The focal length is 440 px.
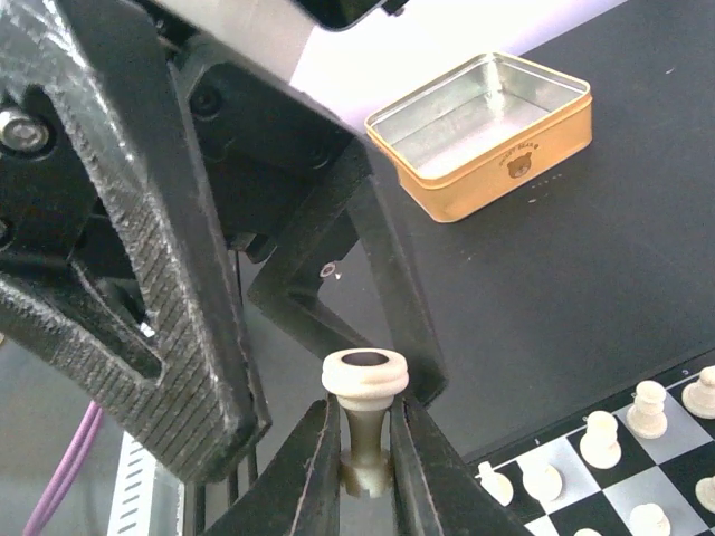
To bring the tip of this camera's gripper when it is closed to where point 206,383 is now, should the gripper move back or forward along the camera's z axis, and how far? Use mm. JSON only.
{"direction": "back", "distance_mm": 36}

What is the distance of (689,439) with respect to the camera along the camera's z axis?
228 mm

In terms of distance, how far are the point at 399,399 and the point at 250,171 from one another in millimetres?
77

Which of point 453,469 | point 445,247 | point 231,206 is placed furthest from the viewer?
point 445,247

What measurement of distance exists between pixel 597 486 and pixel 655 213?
0.751 feet

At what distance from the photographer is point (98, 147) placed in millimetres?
65

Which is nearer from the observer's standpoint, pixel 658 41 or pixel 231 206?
pixel 231 206

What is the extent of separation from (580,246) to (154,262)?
0.362m

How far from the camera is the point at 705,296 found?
0.948 ft

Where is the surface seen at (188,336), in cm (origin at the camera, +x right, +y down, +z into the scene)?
(-2.3, 0.9, 6.1)

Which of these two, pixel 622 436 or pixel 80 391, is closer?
pixel 622 436

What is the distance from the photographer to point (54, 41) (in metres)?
0.065

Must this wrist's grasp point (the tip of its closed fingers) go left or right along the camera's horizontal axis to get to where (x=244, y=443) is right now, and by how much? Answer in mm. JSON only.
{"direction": "left", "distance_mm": 17}

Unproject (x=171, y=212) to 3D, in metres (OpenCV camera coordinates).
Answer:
(-0.026, -0.008, 0.063)

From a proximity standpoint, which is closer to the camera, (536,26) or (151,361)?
(151,361)

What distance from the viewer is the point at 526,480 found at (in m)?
0.242

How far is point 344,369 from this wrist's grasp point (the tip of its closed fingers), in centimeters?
1.8

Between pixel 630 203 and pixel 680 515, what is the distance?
9.62 inches

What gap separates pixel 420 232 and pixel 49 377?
472mm

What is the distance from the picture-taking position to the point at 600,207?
1.226 ft

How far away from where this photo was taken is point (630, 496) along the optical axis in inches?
8.73

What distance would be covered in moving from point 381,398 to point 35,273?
71mm

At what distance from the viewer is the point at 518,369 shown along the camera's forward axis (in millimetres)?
307

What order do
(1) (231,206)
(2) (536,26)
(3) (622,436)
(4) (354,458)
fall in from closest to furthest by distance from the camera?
(4) (354,458) < (1) (231,206) < (3) (622,436) < (2) (536,26)

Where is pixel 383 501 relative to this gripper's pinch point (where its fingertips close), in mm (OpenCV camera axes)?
(17, 118, 186)

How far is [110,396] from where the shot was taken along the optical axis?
0.069 metres

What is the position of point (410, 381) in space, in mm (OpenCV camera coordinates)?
(14, 28, 109)
